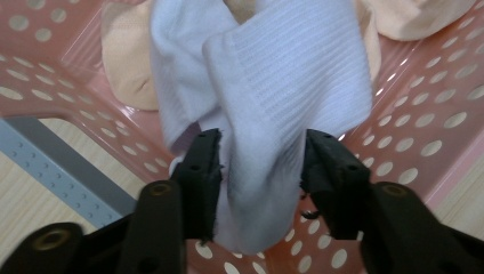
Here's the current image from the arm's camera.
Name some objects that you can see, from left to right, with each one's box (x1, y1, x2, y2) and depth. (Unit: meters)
1. pink plastic basket: [0, 0, 484, 274], 0.115 m
2. beige sock: [102, 0, 158, 111], 0.161 m
3. beige sock: [354, 0, 381, 86], 0.152 m
4. beige sock: [368, 0, 475, 41], 0.161 m

